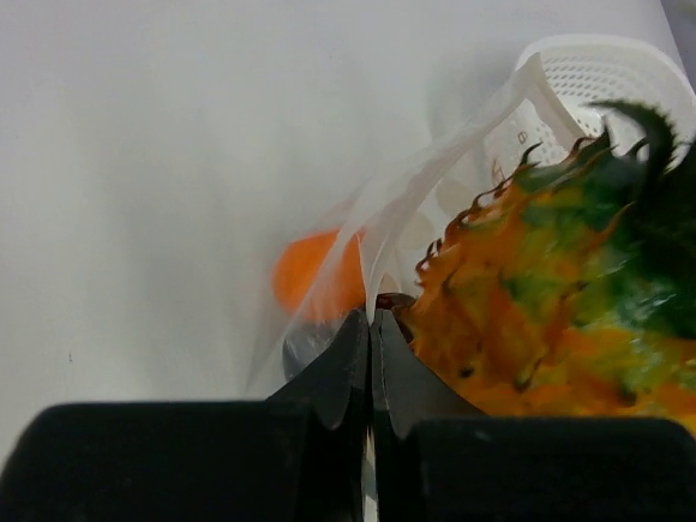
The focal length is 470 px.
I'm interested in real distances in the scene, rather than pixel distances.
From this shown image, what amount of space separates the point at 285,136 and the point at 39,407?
262 mm

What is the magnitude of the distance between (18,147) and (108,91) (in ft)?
0.241

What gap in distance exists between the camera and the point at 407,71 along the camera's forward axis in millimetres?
454

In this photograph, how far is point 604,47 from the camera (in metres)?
0.437

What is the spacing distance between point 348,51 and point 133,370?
1.075 ft

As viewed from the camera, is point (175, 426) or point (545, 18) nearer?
point (175, 426)

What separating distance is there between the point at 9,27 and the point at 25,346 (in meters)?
0.230

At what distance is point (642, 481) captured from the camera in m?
0.030

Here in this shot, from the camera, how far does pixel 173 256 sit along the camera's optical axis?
347 mm

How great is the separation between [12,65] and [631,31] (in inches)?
26.53

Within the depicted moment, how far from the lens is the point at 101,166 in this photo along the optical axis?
34.5 cm

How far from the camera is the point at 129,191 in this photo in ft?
1.139

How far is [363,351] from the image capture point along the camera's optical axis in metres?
0.107

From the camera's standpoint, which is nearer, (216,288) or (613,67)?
(216,288)

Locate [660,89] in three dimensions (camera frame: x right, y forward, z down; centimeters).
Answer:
(32.6, 47.1, -17.9)

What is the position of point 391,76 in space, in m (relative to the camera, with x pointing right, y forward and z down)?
(0.042, 0.447, -0.177)

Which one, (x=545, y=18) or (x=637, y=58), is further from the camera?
(x=545, y=18)

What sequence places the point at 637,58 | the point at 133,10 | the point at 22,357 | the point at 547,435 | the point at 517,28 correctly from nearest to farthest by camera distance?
the point at 547,435 → the point at 22,357 → the point at 133,10 → the point at 637,58 → the point at 517,28

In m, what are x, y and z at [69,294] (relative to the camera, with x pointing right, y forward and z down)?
(-0.187, 0.320, 0.023)

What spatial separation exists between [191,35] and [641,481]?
1.436 feet

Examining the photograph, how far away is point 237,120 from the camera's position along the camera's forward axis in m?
0.386

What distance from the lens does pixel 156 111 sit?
0.367 m

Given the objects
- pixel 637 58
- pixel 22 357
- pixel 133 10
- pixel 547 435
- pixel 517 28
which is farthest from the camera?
pixel 517 28
